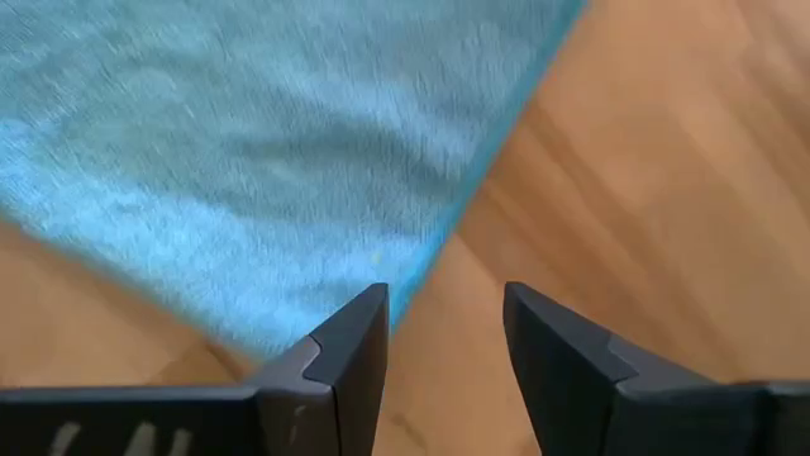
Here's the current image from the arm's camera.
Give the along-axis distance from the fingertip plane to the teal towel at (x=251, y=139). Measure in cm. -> 5.8
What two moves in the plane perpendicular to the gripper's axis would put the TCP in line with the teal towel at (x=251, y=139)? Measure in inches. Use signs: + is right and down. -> -2.7, -1.3
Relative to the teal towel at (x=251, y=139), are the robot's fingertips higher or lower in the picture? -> lower
